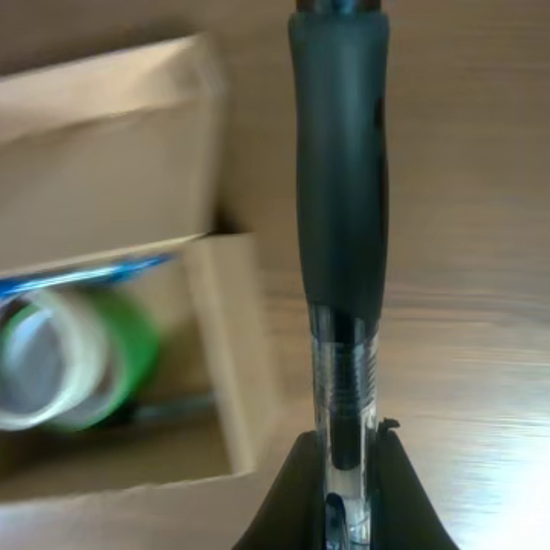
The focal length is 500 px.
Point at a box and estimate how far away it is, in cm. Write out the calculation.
Position in the image: (40, 174)
Edge pixels: (22, 73), (101, 490)
Size in the image = √((101 - 22)² + (490 - 73)²) = 424 px
Actual size ≈ 27.4 cm
Distance from the camera = focal length · actual size / size in the image = 500 · 27.4 / 424 = 32.3 cm
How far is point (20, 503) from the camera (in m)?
0.29
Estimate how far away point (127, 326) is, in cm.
34.4
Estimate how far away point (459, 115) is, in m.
0.35
